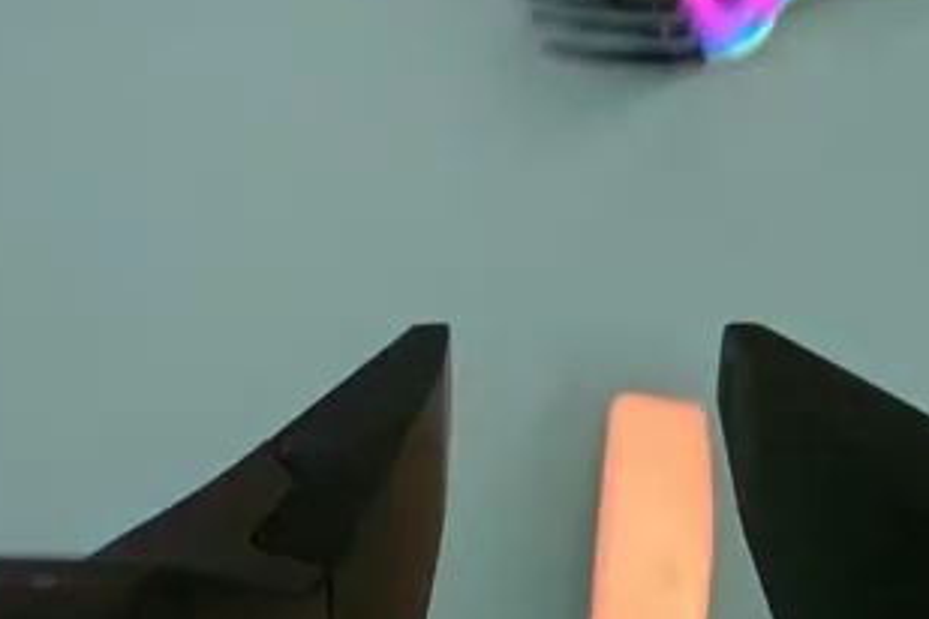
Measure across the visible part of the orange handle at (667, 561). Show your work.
True size ≈ 2.0 cm
Edges: (597, 557), (711, 565)
Apparent size = √((711 − 597)² + (565 − 557)²) = 114 px
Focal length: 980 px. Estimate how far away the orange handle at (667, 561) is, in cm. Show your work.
Distance from the camera = focal length × true size ÷ apparent size = 980 × 2.0 ÷ 114 = 17.2 cm
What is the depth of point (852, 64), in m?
0.216
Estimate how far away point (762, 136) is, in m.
0.207
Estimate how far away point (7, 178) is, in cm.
18.1
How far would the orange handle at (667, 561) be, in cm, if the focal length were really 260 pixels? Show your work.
Distance from the camera = focal length × true size ÷ apparent size = 260 × 2.0 ÷ 114 = 4.6 cm
